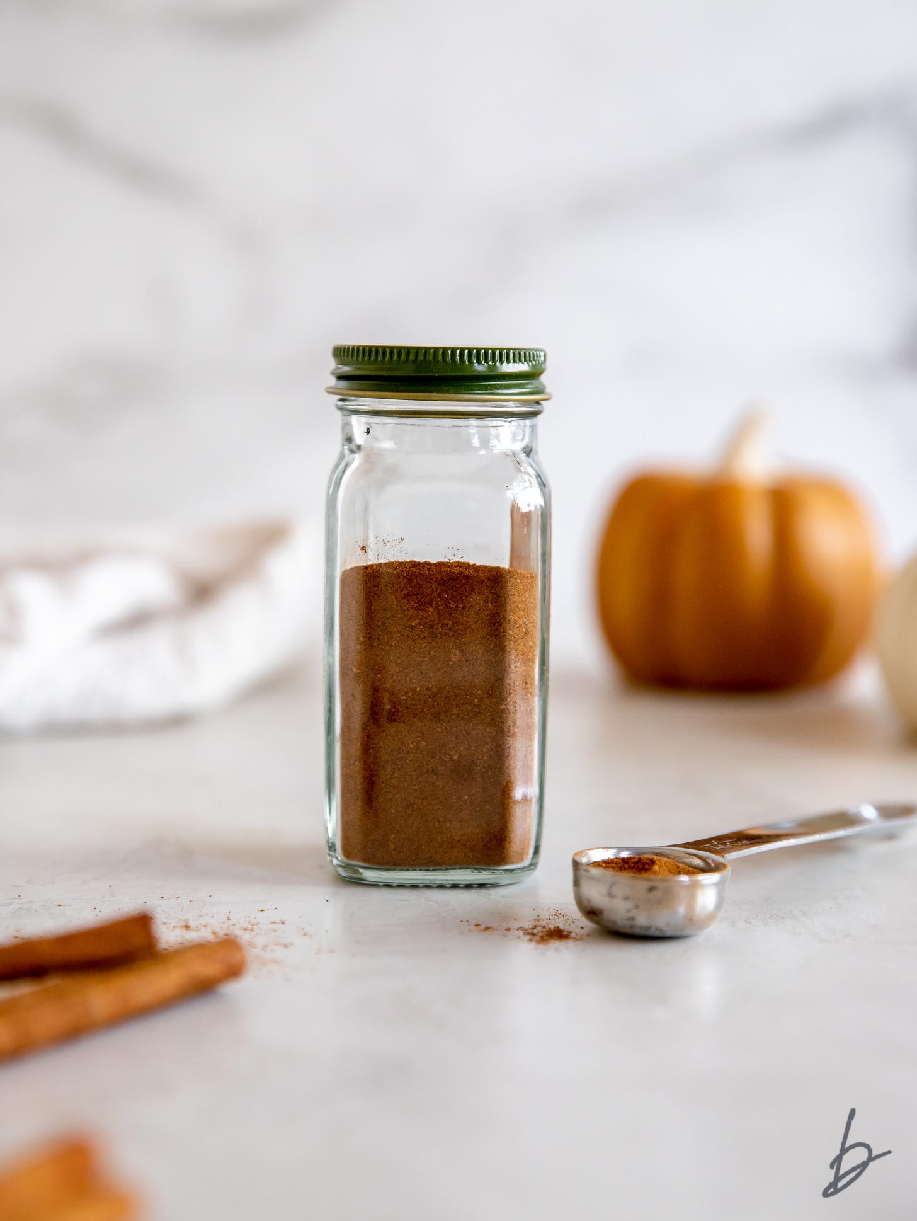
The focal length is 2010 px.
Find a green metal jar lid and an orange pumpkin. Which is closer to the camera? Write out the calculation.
Green metal jar lid: pixel (439, 373), depth ~ 39.2 cm
Orange pumpkin: pixel (735, 576), depth ~ 66.0 cm
Compare the depths: 39.2 < 66.0
Closer: green metal jar lid
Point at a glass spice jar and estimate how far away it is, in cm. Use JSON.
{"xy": [435, 615], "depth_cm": 40.7}
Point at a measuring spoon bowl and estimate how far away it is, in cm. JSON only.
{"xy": [650, 893], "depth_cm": 38.2}
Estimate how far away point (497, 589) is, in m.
0.409
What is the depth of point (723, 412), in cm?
85.1
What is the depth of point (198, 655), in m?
0.596
